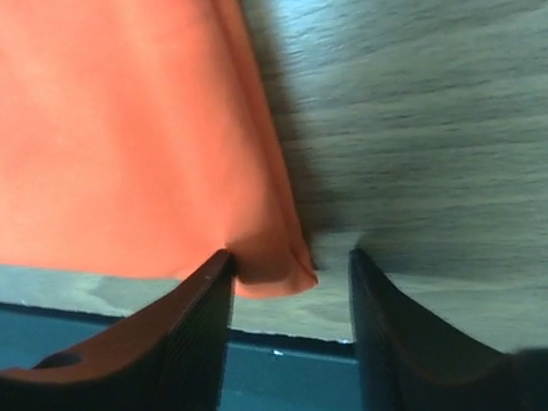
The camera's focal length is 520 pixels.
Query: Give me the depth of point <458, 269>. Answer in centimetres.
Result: 13.6
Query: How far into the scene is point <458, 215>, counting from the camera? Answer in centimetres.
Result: 12.3
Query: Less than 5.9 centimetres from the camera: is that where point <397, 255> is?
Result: No.
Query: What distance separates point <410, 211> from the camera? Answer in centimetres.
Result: 12.9
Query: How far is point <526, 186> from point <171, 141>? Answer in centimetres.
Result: 8.7
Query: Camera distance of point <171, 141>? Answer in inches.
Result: 5.4
